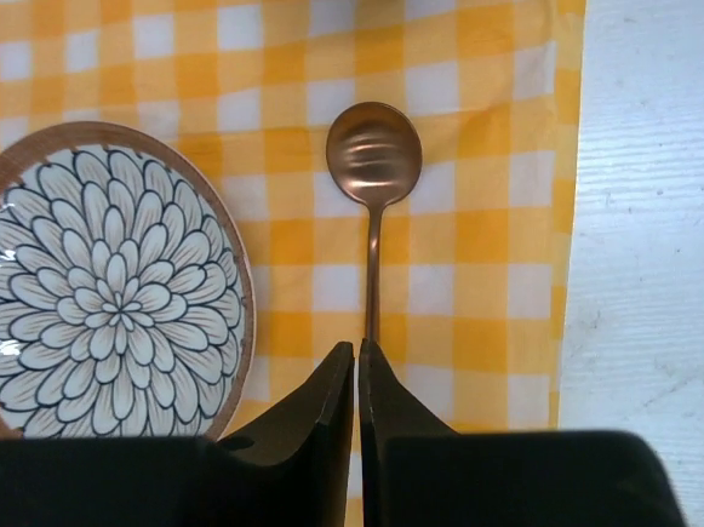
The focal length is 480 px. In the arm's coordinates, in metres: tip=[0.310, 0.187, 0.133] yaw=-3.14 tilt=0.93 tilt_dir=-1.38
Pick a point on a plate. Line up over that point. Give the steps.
Plate: pixel (120, 313)
Going straight down, the gripper lands at: (412, 333)
Offset right in the image ≈ -0.174 m
Offset up in the image ≈ 0.011 m
Image right, in the arm's axes = (cos(yaw), sin(yaw)) = (cos(-3.14), sin(-3.14)) = (-1.000, -0.002)
Image up, in the arm's axes = (-sin(yaw), cos(yaw)) = (0.002, -1.000)
Move = offset right × image right + offset up × image up = -0.174 × (-1.000, -0.002) + 0.011 × (0.002, -1.000) = (0.174, -0.011) m
Target = tip + move = (0.310, 0.187) + (0.174, -0.011) = (0.484, 0.176) m
Distance to move = √(0.174² + (-0.011)²) = 0.174 m
Lined up already (within 0.02 m)? 0.174 ≥ 0.02, so no
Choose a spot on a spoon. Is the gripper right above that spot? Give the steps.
Spoon: pixel (373, 143)
Going straight down, the gripper lands at: (412, 333)
Offset right in the image ≈ -0.013 m
Offset up in the image ≈ 0.092 m
Image right, in the arm's axes = (cos(yaw), sin(yaw)) = (cos(-3.14), sin(-3.14)) = (-1.000, -0.002)
Image up, in the arm's axes = (-sin(yaw), cos(yaw)) = (0.002, -1.000)
Move = offset right × image right + offset up × image up = -0.013 × (-1.000, -0.002) + 0.092 × (0.002, -1.000) = (0.013, -0.092) m
Target = tip + move = (0.310, 0.187) + (0.013, -0.092) = (0.323, 0.095) m
Distance to move = √(0.013² + (-0.092)²) = 0.093 m
Lined up (within 0.02 m)? 0.093 ≥ 0.02, so no
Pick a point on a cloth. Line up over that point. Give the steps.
Cloth: pixel (241, 80)
Going straight down, the gripper lands at: (412, 333)
Offset right in the image ≈ -0.090 m
Offset up in the image ≈ 0.138 m
Image right, in the arm's axes = (cos(yaw), sin(yaw)) = (cos(-3.14), sin(-3.14)) = (-1.000, -0.002)
Image up, in the arm's axes = (-sin(yaw), cos(yaw)) = (0.002, -1.000)
Move = offset right × image right + offset up × image up = -0.090 × (-1.000, -0.002) + 0.138 × (0.002, -1.000) = (0.090, -0.138) m
Target = tip + move = (0.310, 0.187) + (0.090, -0.138) = (0.400, 0.049) m
Distance to move = √(0.090² + (-0.138)²) = 0.165 m
Lined up already (within 0.02 m)? 0.165 ≥ 0.02, so no
